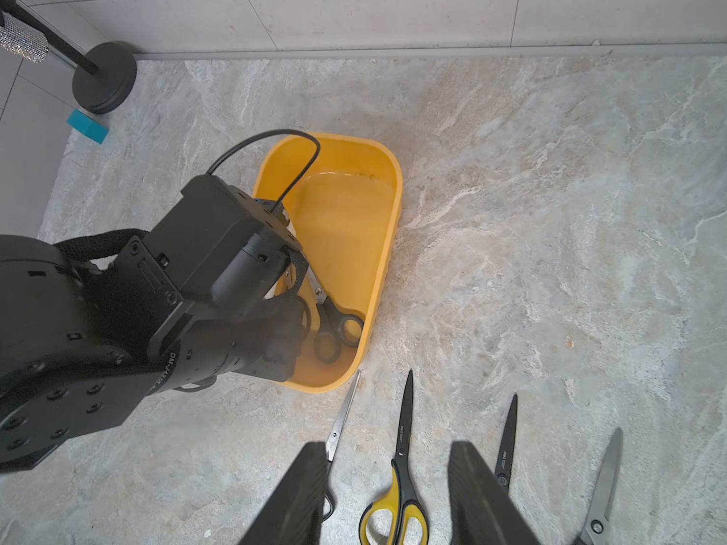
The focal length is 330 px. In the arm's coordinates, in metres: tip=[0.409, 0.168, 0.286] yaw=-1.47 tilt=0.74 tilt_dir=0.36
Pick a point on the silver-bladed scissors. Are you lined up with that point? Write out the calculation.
Silver-bladed scissors: at (346, 404)
Going straight down, the gripper lands at: (447, 382)
Error right in the picture ≈ -0.112 m
Error up in the picture ≈ -0.024 m
Picture right, in the arm's axes = (cos(yaw), sin(yaw)) = (cos(-1.47), sin(-1.47)) = (0.101, -0.995)
Picture up, in the arm's axes = (-sin(yaw), cos(yaw)) = (0.995, 0.101)
Move = error right · picture right + error up · picture up = -0.112 · (0.101, -0.995) + (-0.024) · (0.995, 0.101) = (-0.035, 0.109) m
New position = tip + move = (0.409, 0.168) + (-0.035, 0.109) = (0.374, 0.277) m
Distance to move = √((-0.035)² + 0.109²) = 0.114 m
Lined up (within 0.02 m)? 0.114 ≥ 0.02, so no
